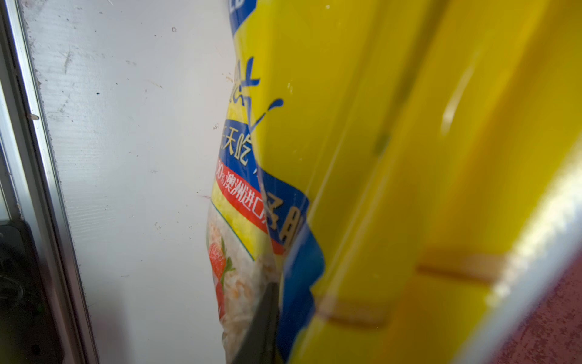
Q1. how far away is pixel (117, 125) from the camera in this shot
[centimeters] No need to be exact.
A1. 23 cm.

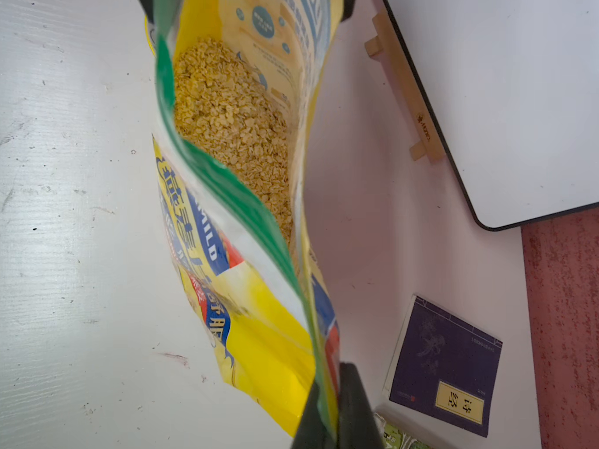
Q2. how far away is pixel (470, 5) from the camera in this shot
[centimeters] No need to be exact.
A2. 31 cm.

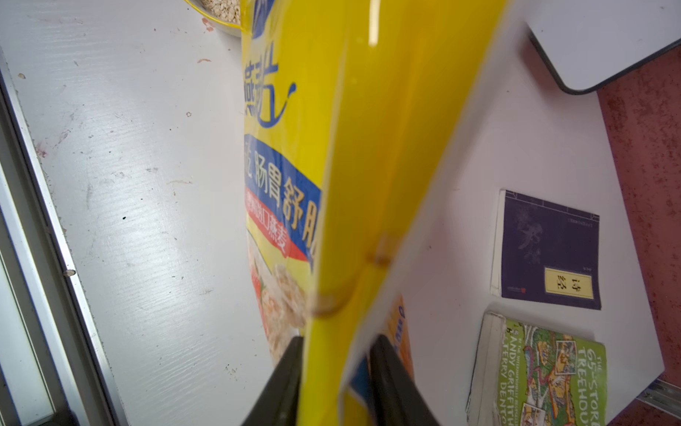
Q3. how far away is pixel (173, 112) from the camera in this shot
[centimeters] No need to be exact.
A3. 23 cm.

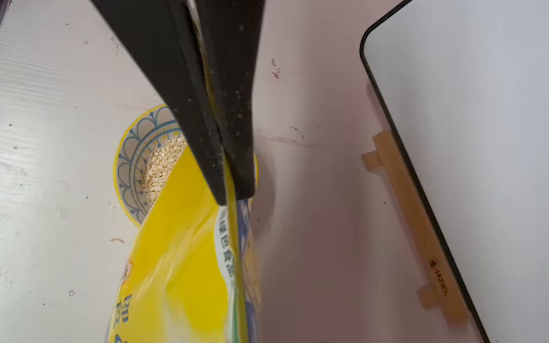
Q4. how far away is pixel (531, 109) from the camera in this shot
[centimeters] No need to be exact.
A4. 32 cm.

